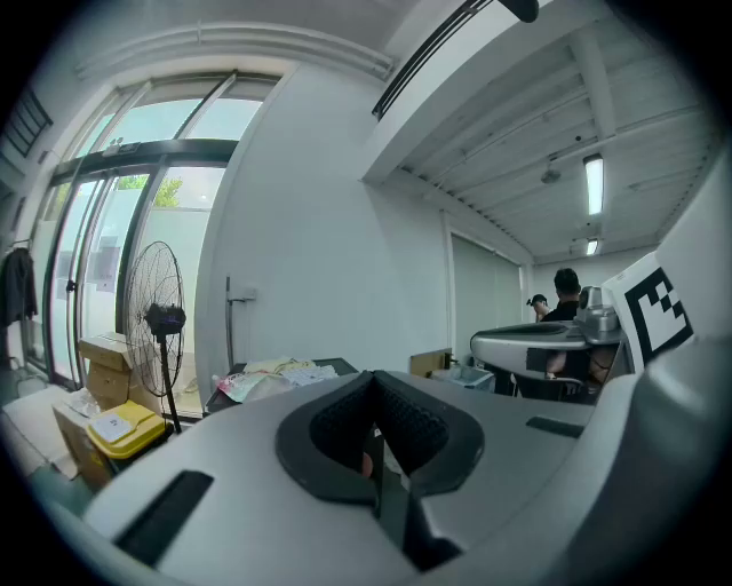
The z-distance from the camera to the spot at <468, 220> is 2241 millimeters.
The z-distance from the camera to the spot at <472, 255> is 2580 millimeters.
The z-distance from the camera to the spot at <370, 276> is 1433 millimeters.
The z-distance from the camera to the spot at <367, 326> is 1388 millimeters.
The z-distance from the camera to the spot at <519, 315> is 3794 millimeters.
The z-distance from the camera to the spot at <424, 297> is 1738 millimeters.
